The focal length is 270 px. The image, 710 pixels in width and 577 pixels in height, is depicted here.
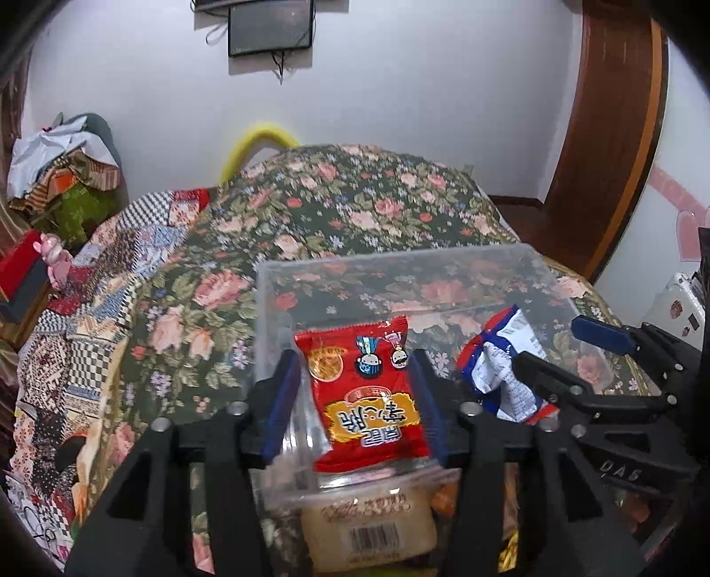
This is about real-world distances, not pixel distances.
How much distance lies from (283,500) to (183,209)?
917 mm

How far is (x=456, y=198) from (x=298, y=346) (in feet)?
1.72

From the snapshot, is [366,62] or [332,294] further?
[366,62]

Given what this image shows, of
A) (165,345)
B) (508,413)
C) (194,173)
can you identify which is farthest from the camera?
(194,173)

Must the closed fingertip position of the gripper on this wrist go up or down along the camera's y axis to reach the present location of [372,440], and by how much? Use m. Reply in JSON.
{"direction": "down", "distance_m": 0.062}

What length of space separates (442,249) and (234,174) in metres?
1.44

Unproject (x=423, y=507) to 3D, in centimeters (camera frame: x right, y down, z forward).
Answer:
(4.0, 13.2, 11.9)

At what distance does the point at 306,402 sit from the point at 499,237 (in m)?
0.51

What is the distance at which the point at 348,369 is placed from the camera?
7.33 inches

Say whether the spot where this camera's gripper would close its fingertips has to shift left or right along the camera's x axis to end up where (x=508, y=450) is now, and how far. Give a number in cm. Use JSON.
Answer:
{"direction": "right", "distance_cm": 4.6}

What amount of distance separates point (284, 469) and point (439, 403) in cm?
8.8

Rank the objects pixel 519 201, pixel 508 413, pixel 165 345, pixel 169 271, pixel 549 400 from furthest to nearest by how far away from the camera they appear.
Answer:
pixel 519 201 → pixel 169 271 → pixel 165 345 → pixel 508 413 → pixel 549 400

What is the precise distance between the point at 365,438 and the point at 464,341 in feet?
0.46

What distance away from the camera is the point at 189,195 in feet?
2.46

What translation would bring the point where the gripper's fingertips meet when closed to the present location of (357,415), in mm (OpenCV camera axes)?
(1, 49, 34)

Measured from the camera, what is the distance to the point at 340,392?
17.6 centimetres

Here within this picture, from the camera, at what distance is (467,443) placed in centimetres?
6.5

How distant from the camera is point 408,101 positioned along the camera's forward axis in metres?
1.25

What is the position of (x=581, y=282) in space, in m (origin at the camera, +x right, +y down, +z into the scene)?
(0.336, -0.007, 0.304)

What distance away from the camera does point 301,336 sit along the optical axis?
20.7cm

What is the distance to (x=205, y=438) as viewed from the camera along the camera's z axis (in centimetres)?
6.5

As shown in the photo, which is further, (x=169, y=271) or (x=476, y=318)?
(x=169, y=271)

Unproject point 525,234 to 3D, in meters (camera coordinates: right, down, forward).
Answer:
(1.216, -0.376, 1.666)

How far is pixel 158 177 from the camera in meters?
1.16

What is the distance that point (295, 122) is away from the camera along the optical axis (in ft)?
4.00

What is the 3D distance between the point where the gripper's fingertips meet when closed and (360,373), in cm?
6.1

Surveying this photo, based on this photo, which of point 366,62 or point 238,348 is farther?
point 366,62
